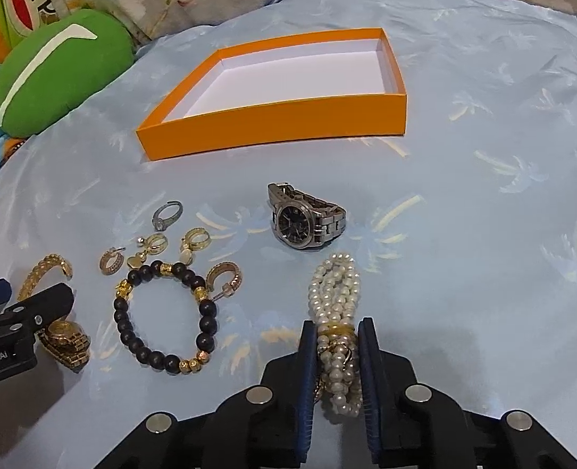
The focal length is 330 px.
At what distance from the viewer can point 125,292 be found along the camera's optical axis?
163 millimetres

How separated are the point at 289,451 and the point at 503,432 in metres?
0.050

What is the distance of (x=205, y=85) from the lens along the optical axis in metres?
0.338

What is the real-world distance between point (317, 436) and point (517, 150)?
20.8cm

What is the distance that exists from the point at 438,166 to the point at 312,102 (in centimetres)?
8.9

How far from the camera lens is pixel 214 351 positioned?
0.434 feet

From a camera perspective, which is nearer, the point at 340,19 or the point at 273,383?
the point at 273,383

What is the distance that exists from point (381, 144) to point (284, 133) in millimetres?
66

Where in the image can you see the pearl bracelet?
(336,298)

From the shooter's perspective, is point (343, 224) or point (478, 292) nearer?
point (478, 292)

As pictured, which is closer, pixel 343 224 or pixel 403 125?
pixel 343 224

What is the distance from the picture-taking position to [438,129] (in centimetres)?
20.9

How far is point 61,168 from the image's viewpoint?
31.8 centimetres

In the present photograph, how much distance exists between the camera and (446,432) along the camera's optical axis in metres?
0.057

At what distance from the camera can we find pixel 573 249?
4.70 inches

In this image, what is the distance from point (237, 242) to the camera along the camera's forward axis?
172mm

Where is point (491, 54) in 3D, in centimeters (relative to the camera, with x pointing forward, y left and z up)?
(29.1, -22.8, 21.9)

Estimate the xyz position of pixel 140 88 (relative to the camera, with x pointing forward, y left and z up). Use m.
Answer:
(0.428, 0.231, 0.220)
